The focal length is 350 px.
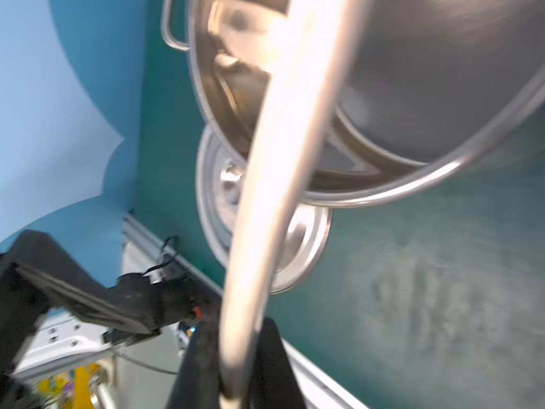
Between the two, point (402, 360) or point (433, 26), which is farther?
point (402, 360)

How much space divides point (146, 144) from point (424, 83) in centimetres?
56.7

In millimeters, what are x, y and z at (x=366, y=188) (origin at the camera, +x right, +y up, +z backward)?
(44, 9, -180)

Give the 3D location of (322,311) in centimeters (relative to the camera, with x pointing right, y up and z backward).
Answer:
(5.1, -10.5, -42.3)

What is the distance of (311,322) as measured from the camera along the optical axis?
0.44 m

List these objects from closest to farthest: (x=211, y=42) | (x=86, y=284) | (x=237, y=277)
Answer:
1. (x=237, y=277)
2. (x=86, y=284)
3. (x=211, y=42)

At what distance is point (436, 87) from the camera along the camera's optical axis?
12.27 inches

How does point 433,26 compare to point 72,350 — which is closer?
point 433,26

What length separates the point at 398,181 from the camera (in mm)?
166

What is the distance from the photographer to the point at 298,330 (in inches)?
17.74

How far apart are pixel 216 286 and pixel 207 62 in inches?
13.90

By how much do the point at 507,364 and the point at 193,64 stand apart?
321 millimetres

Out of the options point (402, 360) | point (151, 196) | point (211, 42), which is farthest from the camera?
point (151, 196)

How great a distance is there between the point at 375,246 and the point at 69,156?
0.64 metres

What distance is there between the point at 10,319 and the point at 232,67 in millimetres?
235

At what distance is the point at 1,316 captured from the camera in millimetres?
183

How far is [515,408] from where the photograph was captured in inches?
12.15

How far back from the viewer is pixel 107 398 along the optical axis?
854 mm

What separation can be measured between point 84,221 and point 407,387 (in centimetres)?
68.4

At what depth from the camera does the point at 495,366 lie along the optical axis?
1.029 feet

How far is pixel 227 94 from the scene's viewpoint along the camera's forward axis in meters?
0.29

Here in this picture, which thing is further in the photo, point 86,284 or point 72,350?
point 72,350

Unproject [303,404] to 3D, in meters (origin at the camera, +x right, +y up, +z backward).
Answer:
(0.005, -0.034, -0.073)
